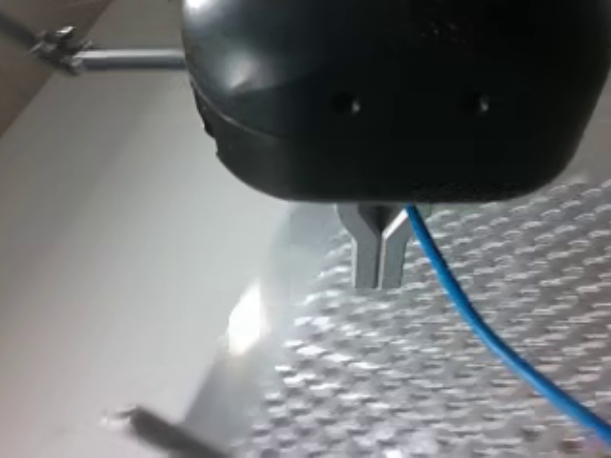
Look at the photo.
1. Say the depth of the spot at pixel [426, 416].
approx. 32.0 centimeters
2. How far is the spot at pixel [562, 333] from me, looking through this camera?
approx. 31.6 centimeters
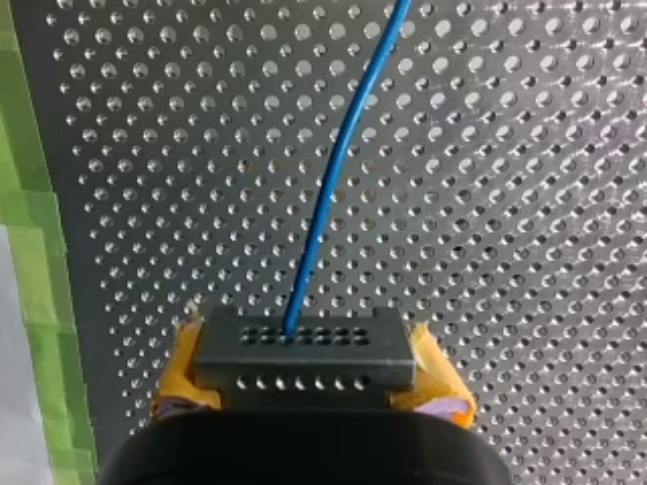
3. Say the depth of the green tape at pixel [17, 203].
approx. 41.5 centimeters
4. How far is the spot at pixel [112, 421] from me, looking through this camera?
approx. 49.4 centimeters
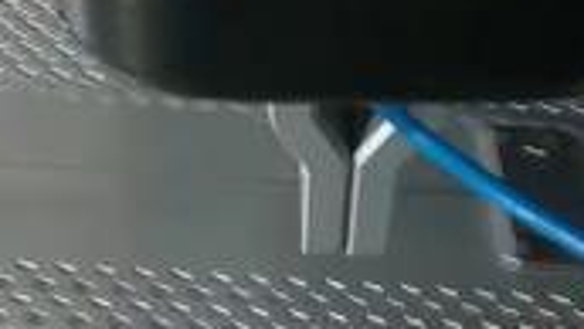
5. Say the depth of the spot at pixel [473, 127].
approx. 62.5 centimeters
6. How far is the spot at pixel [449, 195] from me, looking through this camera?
approx. 58.9 centimeters
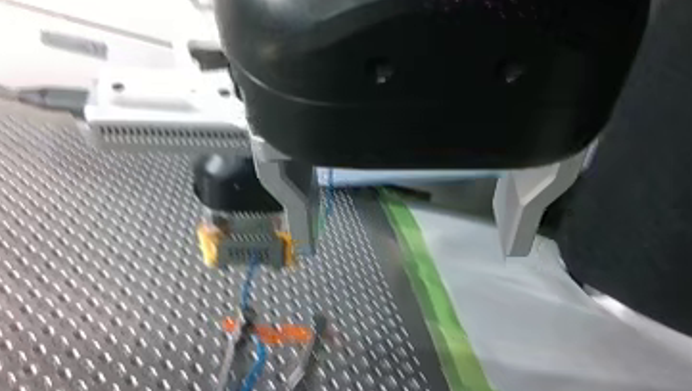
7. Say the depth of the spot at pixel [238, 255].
approx. 40.1 centimeters
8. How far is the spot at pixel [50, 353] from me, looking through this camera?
approx. 38.7 centimeters
